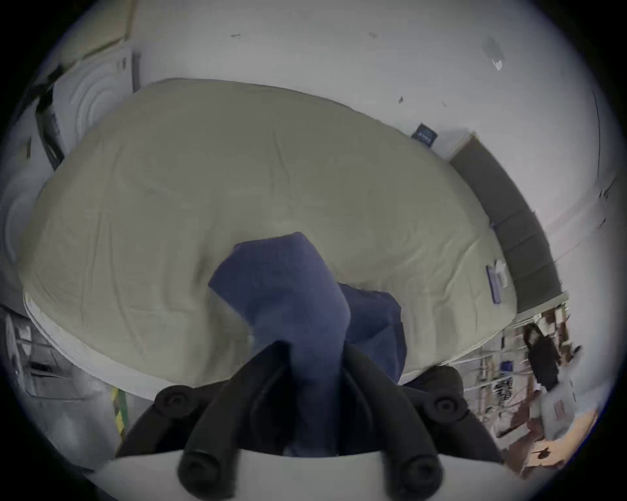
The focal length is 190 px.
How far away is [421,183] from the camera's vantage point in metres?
0.610

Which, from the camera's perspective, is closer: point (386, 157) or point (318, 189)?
point (318, 189)

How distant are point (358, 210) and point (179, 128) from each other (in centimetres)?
54.4

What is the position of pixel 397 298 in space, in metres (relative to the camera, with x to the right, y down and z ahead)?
(0.163, 0.093, 0.330)

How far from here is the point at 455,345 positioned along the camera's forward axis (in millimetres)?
332

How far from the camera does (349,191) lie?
42.3 centimetres

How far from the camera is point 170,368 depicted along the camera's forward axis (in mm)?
166

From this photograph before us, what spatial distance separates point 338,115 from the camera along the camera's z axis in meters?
0.691

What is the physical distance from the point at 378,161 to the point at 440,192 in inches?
12.97

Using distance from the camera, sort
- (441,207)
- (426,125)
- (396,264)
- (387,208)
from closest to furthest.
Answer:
(396,264), (387,208), (441,207), (426,125)

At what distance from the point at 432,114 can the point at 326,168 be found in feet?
3.477

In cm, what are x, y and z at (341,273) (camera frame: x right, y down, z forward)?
(4.7, 3.7, 31.4)

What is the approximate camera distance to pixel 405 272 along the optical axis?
1.204 ft

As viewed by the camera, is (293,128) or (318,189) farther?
(293,128)

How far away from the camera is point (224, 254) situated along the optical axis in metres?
0.263

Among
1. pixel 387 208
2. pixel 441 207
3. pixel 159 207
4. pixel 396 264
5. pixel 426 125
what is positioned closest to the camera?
pixel 159 207

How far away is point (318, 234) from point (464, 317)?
46.8cm

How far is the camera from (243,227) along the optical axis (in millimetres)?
294

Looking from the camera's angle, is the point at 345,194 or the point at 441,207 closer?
the point at 345,194

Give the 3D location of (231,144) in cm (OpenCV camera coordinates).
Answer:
(-20.1, -25.9, 37.5)

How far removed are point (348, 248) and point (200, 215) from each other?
275 millimetres

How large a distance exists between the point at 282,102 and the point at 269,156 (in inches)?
17.19

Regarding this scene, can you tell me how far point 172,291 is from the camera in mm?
213
